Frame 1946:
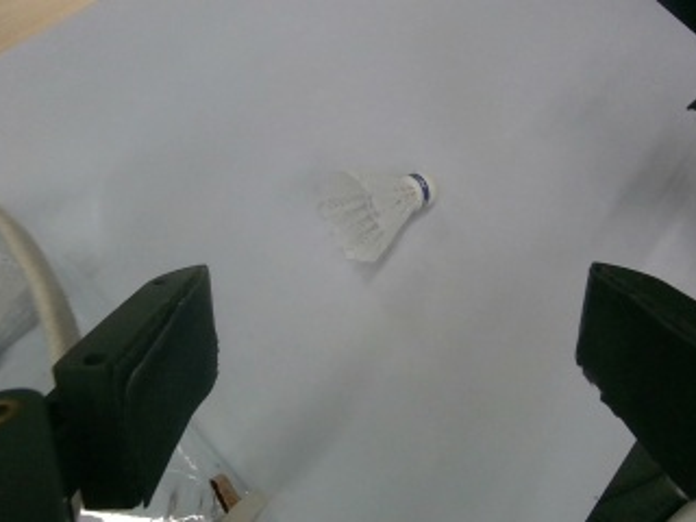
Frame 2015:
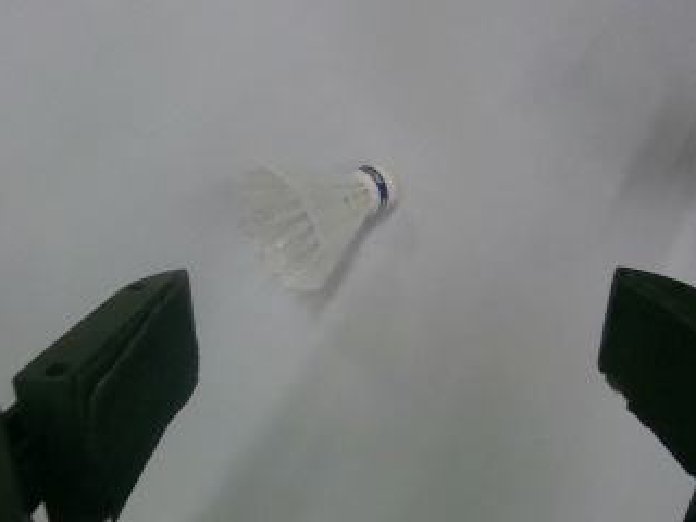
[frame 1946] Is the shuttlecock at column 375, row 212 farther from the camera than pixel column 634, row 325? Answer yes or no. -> yes
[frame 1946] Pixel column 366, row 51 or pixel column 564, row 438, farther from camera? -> Farther: pixel column 366, row 51
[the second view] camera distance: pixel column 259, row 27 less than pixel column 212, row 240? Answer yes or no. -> no
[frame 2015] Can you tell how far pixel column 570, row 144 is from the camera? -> 31.0 centimetres from the camera.
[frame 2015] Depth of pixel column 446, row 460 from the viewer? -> Approximately 23.1 centimetres.
